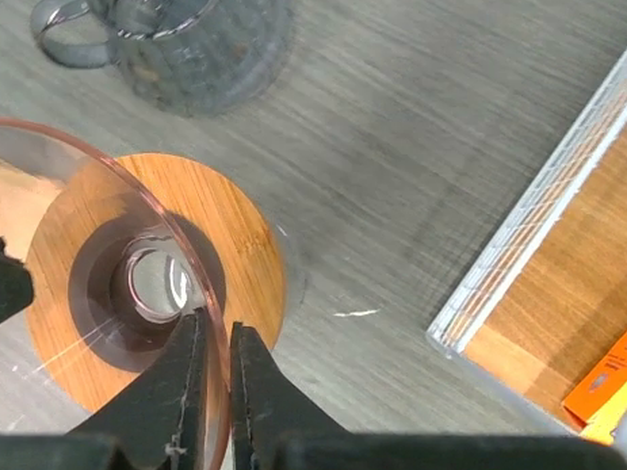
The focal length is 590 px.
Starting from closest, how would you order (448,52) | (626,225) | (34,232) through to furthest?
(34,232)
(626,225)
(448,52)

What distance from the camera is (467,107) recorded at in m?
0.338

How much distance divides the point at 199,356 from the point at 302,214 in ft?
0.793

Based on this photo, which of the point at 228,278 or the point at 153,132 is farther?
the point at 153,132

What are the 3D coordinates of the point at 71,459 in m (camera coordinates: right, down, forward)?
(-0.014, 0.013, 0.031)

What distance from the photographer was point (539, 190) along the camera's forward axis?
32.1 cm

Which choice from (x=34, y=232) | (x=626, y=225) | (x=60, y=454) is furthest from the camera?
(x=626, y=225)

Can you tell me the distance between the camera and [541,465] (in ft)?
0.112

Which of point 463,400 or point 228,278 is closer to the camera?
point 228,278

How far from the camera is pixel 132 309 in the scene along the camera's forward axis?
0.683ft

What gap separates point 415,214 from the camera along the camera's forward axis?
33.9 centimetres

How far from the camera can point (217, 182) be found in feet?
0.668

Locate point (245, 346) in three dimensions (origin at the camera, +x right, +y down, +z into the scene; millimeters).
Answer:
(-13, 21, 110)

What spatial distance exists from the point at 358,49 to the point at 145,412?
30.0cm

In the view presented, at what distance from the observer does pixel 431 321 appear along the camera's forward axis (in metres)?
0.336

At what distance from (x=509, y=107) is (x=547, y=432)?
6.92 inches

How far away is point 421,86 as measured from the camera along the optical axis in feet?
1.117

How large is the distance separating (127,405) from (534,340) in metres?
0.278

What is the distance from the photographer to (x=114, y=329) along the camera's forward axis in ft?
0.675

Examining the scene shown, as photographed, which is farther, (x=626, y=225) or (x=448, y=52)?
(x=448, y=52)

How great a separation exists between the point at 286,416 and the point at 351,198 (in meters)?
0.267

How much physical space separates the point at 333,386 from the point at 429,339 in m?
0.061

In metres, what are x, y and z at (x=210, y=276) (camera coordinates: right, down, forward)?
(-0.036, 0.014, 0.198)
